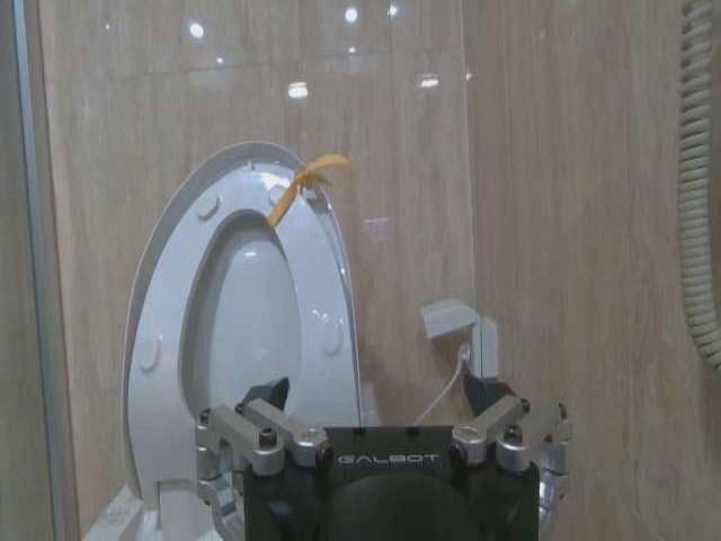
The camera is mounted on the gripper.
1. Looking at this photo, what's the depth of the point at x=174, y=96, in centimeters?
I'd say 93.8 centimeters.
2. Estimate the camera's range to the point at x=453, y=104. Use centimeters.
Maybe 95.9 centimeters.
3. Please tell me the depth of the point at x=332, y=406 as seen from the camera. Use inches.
Looks like 22.8 inches.
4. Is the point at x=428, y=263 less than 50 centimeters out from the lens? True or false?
False
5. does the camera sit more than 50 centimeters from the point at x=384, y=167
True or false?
True
